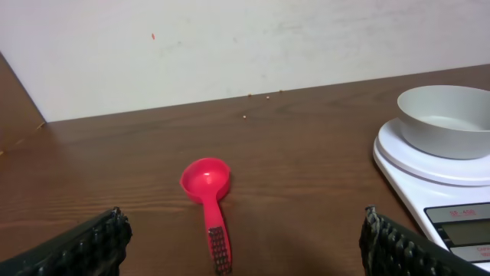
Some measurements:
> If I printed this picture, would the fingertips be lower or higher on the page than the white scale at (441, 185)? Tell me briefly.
The fingertips are lower in the picture.
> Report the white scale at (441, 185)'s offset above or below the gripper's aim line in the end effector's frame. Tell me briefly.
You'd move 9.2 centimetres down.
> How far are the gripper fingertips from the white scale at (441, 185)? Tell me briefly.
Distance from the fingertips to the white scale: 27.4 centimetres.
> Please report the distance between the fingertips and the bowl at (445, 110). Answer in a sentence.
Right now, the bowl is 37.2 centimetres from the gripper tips.
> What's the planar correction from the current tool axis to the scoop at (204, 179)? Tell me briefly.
You'd move 6.0 centimetres left and 13.6 centimetres down.
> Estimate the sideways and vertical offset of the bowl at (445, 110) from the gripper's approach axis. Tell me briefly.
You'd move 27.2 centimetres right and 4.3 centimetres down.
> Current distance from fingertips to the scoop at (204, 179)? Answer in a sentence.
Right now, the scoop at (204, 179) is 26.5 centimetres from the gripper tips.
